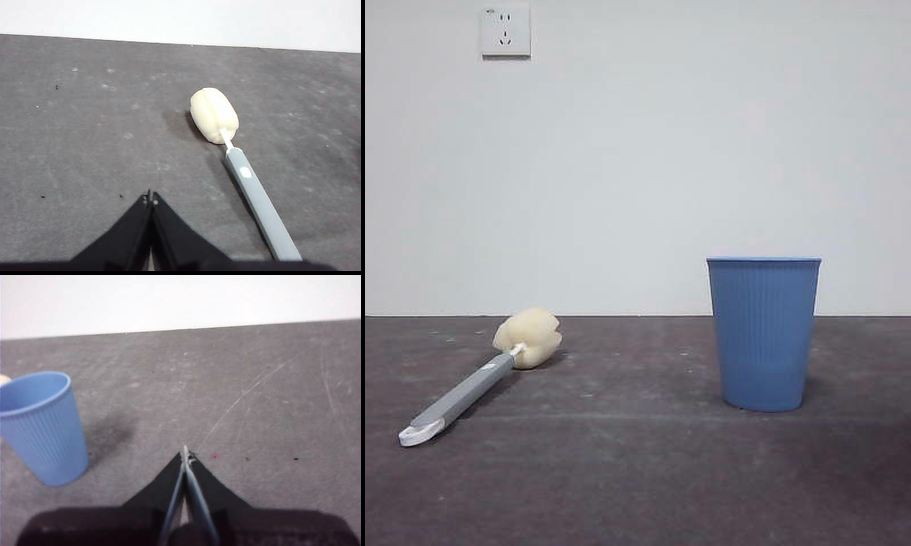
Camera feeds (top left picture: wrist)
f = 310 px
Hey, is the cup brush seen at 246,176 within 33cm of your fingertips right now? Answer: Yep
